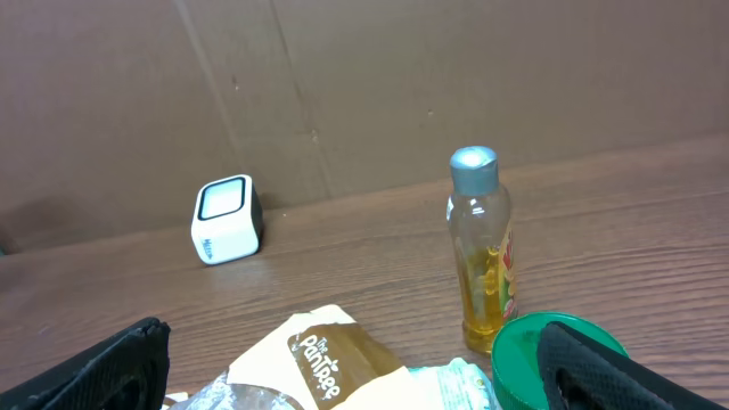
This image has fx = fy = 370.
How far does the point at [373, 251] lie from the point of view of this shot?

Roughly 0.473 m from the viewpoint.

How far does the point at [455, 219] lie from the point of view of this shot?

Roughly 0.259 m from the viewpoint.

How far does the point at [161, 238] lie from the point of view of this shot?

Roughly 0.685 m from the viewpoint.

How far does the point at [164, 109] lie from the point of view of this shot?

Roughly 0.626 m from the viewpoint.

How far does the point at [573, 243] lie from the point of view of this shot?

Roughly 0.390 m from the viewpoint.

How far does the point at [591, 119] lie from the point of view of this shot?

Roughly 0.544 m from the viewpoint.

